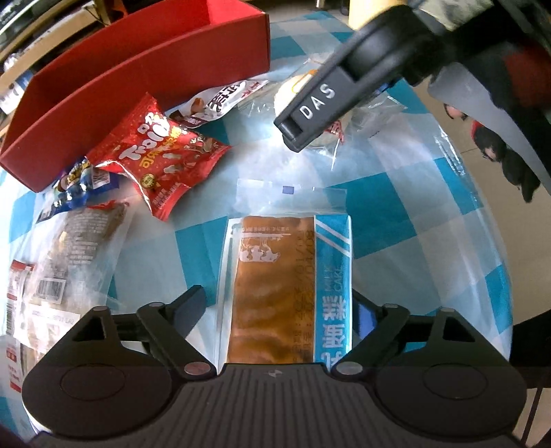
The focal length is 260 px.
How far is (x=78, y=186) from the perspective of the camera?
0.524 feet

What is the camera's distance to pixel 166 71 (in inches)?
6.63

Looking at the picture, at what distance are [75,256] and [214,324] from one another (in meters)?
0.10

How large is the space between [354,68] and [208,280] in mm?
136

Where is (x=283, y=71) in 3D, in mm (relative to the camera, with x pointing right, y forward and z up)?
(8, 218, 159)

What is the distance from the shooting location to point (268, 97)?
0.20 m

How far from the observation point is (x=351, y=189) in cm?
17.4

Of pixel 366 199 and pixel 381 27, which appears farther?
pixel 366 199

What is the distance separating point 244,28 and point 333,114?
147 mm

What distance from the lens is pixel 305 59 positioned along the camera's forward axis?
226 millimetres

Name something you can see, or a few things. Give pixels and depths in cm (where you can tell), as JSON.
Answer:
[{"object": "checked cloth", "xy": [406, 220], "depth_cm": 16.6}, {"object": "long milk cake pack", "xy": [289, 286], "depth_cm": 12.7}, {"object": "blue pack", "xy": [75, 182], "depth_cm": 16.1}, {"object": "bun", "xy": [293, 92]}]

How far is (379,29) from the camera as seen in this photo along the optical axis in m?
0.07

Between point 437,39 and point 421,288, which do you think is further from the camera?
point 421,288

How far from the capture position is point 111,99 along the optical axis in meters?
0.16

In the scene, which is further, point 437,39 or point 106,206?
point 106,206

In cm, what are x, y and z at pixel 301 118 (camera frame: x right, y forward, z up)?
(1.2, 10.9, 5.2)

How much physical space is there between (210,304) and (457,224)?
188mm

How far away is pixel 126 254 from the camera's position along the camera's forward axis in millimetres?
156
